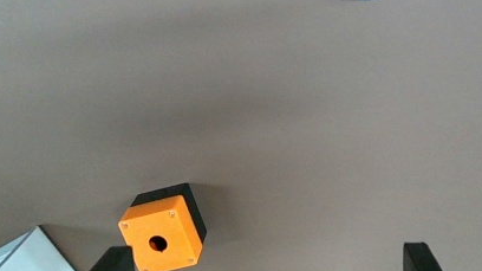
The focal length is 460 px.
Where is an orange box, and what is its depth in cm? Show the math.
Position in the image: (163, 228)
Edges: (153, 191), (172, 269)
Apparent size = √((172 - 153)² + (269 - 191)²) = 80 px
Physical size ≈ 9.6 cm
Depth = focal length × physical size / apparent size = 460 × 9.6 / 80 = 55.2 cm
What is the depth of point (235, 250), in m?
0.605
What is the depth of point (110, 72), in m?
0.538
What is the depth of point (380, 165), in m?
0.567
